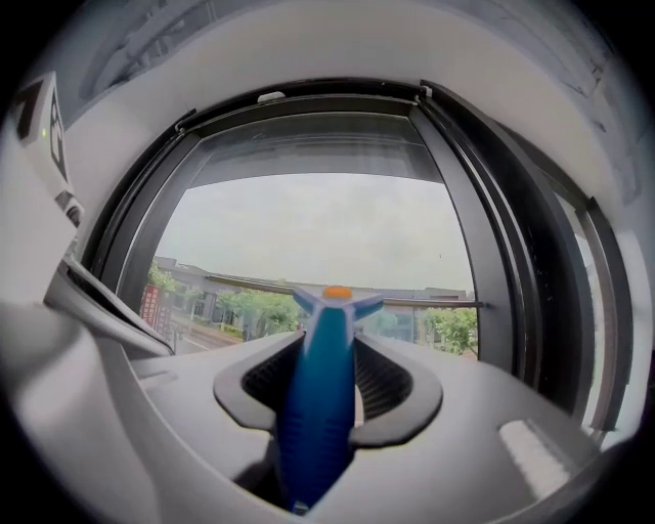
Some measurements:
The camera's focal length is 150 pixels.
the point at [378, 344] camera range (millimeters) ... 78
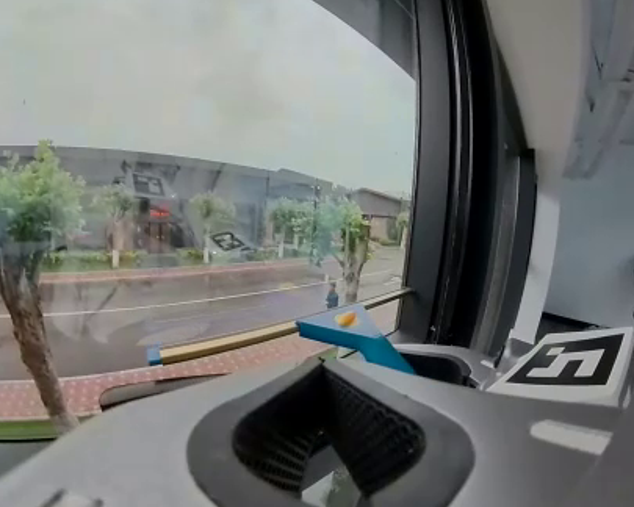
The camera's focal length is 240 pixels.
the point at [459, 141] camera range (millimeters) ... 287
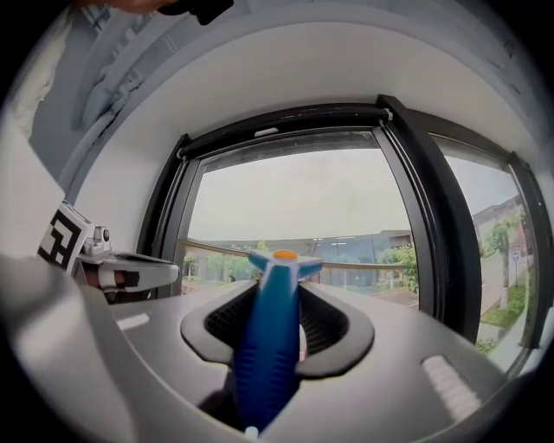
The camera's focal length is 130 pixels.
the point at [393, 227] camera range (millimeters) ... 282
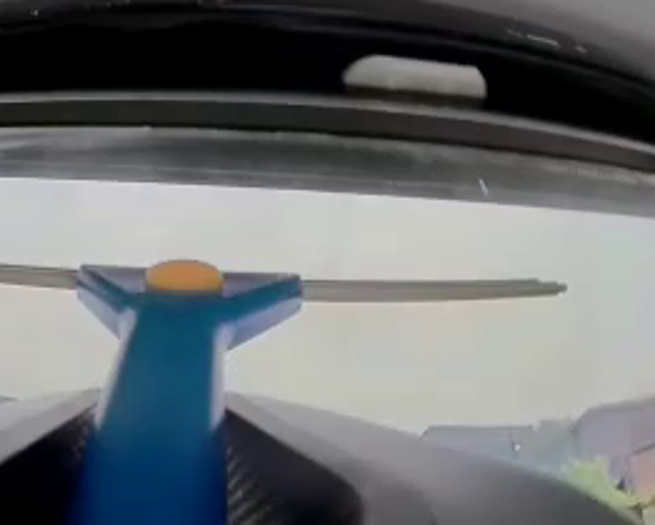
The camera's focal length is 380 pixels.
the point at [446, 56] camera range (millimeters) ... 186
